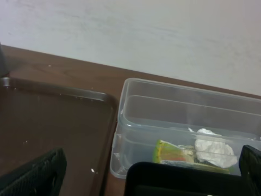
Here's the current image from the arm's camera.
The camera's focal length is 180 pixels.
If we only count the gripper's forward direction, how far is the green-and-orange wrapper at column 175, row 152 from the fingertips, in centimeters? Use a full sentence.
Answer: The green-and-orange wrapper at column 175, row 152 lies ahead of the gripper tips, along the gripper axis, by 15.3 centimeters.
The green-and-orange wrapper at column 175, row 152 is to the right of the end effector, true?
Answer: yes
